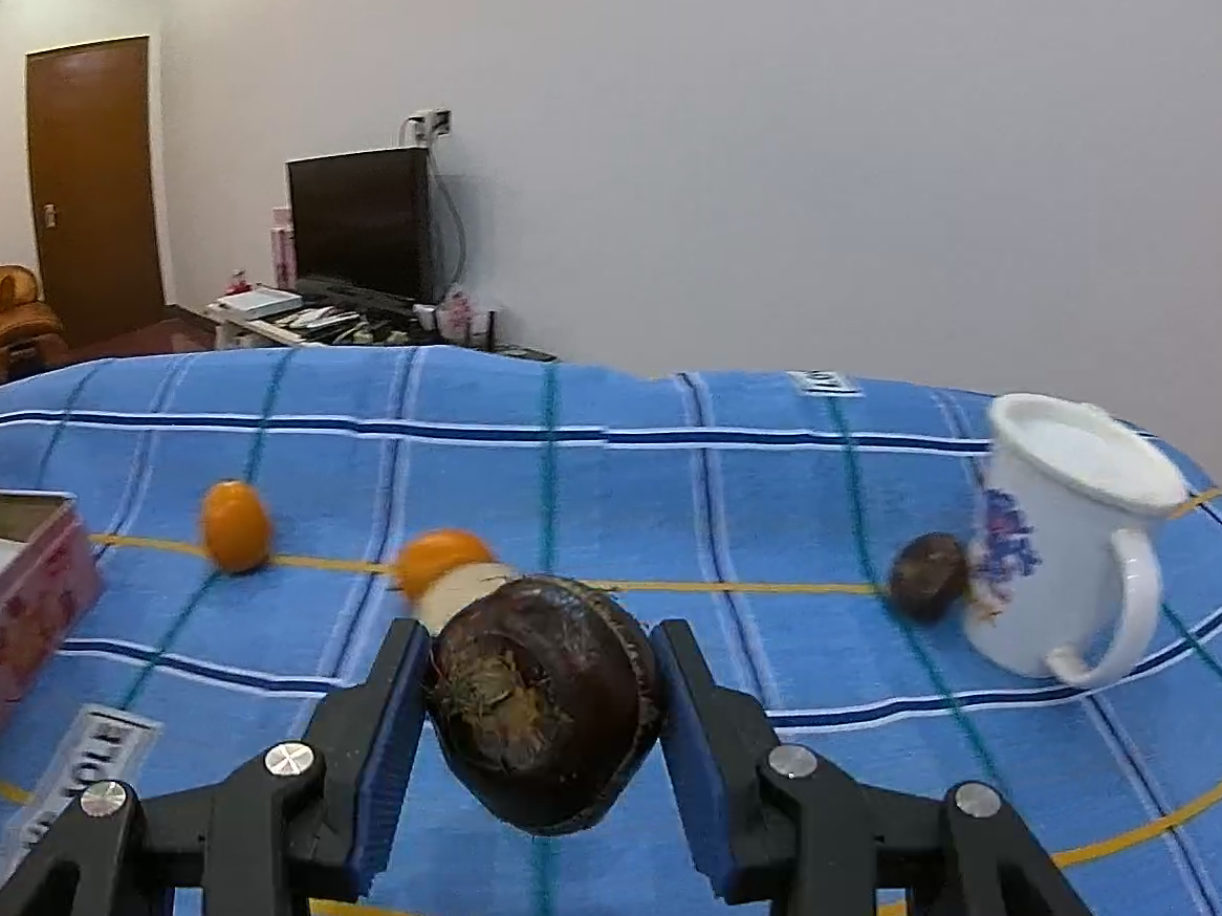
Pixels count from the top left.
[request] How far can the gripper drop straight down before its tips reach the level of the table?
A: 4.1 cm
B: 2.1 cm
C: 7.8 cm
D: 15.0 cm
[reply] C
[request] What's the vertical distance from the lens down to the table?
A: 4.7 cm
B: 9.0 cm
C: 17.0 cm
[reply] C
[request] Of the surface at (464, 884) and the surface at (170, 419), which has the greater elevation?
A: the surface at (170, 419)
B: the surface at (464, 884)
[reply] A
